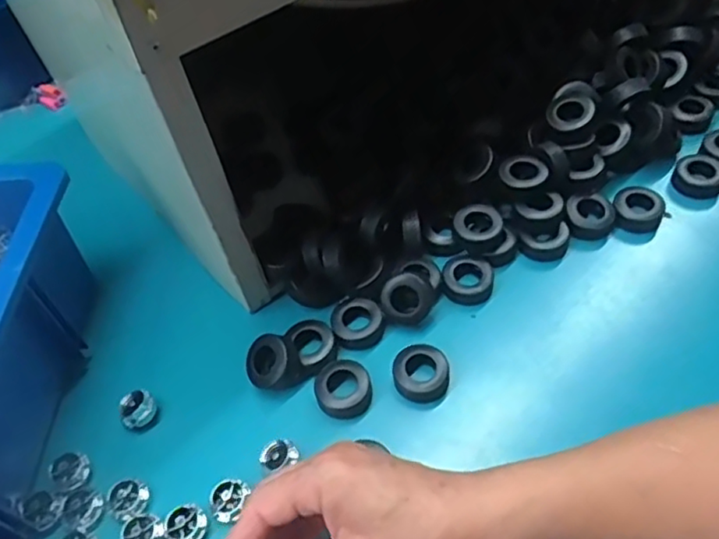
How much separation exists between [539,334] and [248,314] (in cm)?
22.2

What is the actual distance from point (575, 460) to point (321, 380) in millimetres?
174

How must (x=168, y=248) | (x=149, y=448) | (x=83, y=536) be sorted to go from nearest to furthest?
(x=83, y=536) < (x=149, y=448) < (x=168, y=248)

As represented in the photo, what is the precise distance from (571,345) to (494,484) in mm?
168

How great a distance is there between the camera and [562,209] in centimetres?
49.1

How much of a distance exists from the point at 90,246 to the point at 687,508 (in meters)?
0.499

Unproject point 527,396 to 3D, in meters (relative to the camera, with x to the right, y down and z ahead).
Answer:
(0.113, 0.085, 0.418)

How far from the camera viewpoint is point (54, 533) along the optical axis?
38.4cm

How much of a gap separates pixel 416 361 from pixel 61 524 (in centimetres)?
24.7

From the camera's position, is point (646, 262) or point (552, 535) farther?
point (646, 262)

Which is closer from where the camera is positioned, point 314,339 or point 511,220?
point 314,339

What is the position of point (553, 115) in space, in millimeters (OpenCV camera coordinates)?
(162, -129, 521)

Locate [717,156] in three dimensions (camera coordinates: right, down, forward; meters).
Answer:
(0.305, -0.096, 0.531)

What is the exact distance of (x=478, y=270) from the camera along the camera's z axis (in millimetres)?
475

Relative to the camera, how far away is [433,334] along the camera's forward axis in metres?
0.455

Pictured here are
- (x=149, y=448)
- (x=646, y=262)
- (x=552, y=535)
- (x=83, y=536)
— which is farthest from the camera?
(x=646, y=262)

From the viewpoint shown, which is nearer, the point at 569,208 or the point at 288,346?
the point at 288,346

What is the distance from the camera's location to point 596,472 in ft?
1.005

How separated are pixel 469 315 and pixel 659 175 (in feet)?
0.755

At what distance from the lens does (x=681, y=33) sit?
59.4 centimetres

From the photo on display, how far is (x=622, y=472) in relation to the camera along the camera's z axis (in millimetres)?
305

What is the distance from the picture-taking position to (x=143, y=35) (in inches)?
11.63

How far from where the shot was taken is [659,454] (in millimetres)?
308
